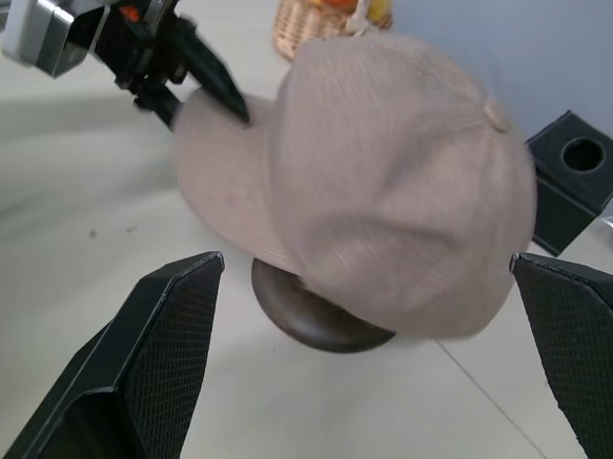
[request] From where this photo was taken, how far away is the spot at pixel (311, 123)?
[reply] 7.5 inches
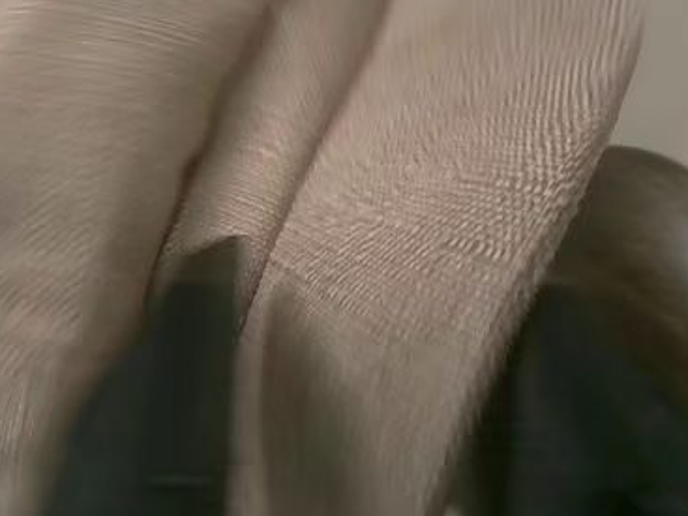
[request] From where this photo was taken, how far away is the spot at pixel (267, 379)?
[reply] 4.0 inches
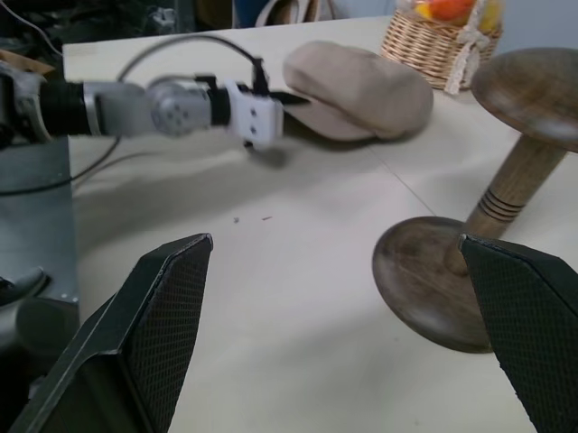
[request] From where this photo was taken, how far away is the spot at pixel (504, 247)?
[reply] 3.3 inches
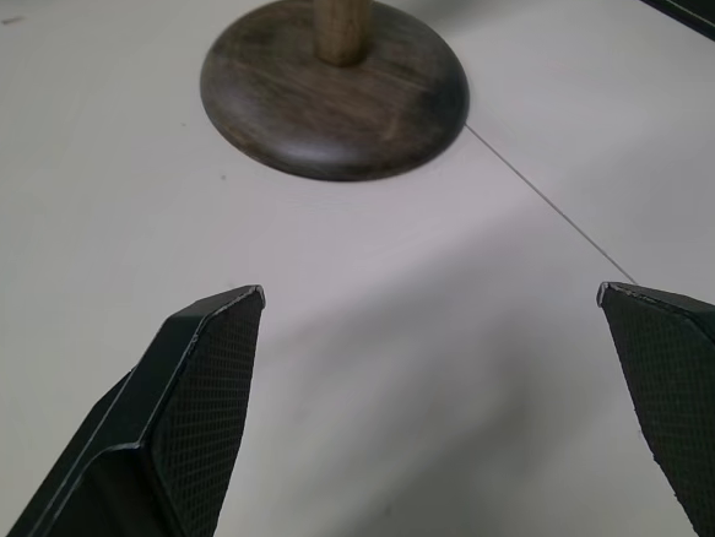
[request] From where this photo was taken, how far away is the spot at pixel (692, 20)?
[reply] 14.0 inches
